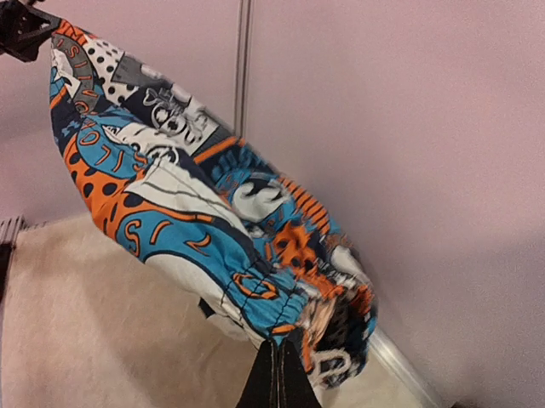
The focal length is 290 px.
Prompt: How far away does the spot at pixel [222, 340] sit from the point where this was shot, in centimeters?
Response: About 47.7 centimeters from the camera.

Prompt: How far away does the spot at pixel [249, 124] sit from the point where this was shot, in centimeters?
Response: About 82.7 centimeters from the camera.

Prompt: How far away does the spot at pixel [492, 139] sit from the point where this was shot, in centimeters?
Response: About 26.8 centimeters from the camera.

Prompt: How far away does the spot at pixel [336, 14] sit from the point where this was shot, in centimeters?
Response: About 42.3 centimeters from the camera.

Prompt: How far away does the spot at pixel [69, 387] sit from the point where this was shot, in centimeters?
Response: About 34.4 centimeters from the camera.

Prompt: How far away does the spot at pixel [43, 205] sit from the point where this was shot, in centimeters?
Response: About 67.4 centimeters from the camera.

